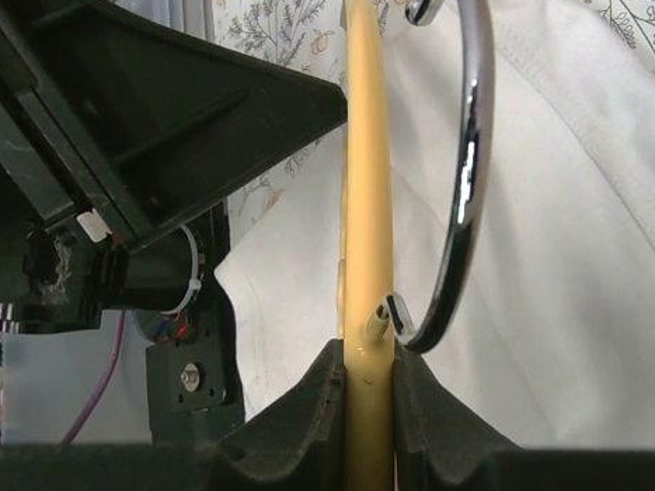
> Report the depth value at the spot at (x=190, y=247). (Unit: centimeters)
38.1 centimeters
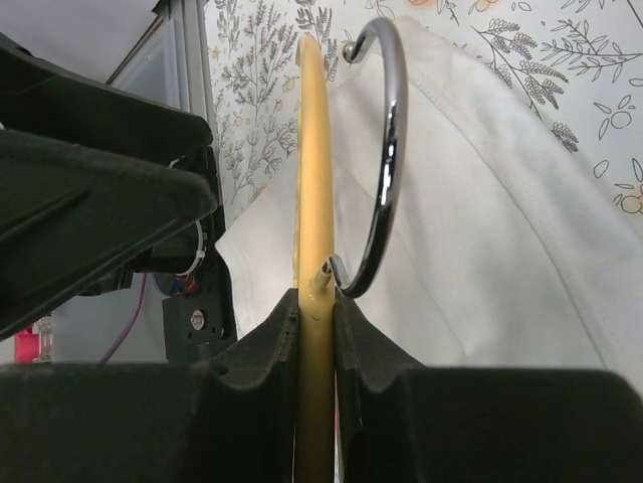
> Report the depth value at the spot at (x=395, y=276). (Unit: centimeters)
25.6 centimeters
